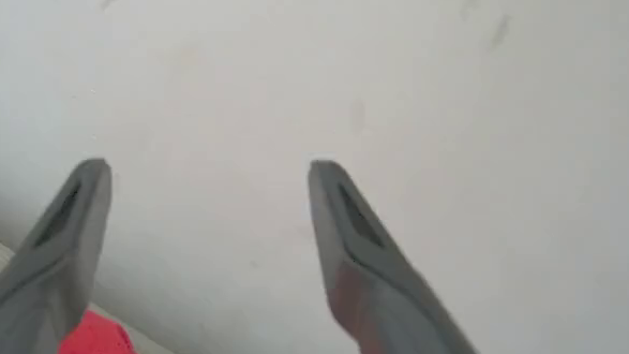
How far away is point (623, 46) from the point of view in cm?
21.1

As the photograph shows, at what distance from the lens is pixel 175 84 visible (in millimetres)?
279

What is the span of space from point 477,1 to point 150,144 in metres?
0.195

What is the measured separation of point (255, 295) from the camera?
360 millimetres

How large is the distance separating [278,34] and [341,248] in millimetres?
176

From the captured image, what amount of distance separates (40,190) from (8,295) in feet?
1.129

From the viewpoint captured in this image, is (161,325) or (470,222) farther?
(161,325)

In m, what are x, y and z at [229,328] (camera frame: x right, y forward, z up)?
(-0.062, 0.389, -0.107)

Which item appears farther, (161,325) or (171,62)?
(161,325)

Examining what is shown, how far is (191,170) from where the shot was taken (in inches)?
12.32

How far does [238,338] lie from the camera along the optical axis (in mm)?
391

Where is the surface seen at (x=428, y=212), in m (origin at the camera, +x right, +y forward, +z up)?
(0.054, 0.282, -0.017)

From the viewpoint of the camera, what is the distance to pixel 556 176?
0.250 meters

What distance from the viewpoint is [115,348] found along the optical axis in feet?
0.836

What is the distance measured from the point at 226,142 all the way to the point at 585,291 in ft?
0.614

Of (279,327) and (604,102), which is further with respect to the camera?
(279,327)

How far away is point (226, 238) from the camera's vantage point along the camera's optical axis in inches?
13.34

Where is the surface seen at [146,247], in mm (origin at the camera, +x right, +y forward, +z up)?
(-119, 369, -50)

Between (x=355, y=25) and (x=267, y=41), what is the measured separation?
0.142 feet

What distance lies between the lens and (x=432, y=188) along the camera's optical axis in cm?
27.2

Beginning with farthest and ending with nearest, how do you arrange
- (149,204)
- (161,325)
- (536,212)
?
1. (161,325)
2. (149,204)
3. (536,212)

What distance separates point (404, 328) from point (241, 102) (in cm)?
21.1

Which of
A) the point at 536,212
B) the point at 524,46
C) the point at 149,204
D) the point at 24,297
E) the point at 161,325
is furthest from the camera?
the point at 161,325
